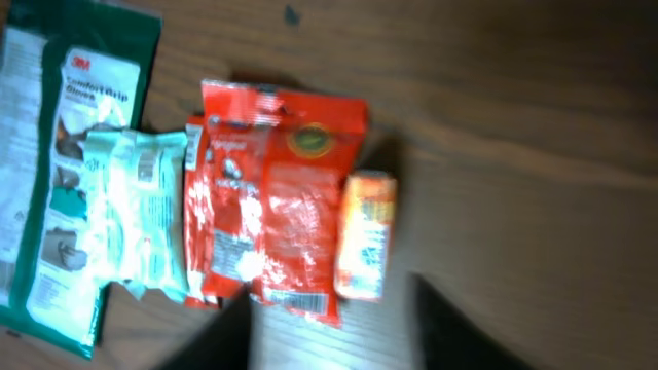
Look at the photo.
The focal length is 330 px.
Which direction, right or left, gets the packet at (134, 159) over to the orange pack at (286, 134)?

Right.

In the image, to move the orange pack to the small orange box at (368, 198), is the direction down or up?

Down.

Would you say the small orange box at (368, 198) is wider than 5 centimetres?

Nope.

To end up at the small orange box at (368, 198), should the packet be nudged left or right?

Right.

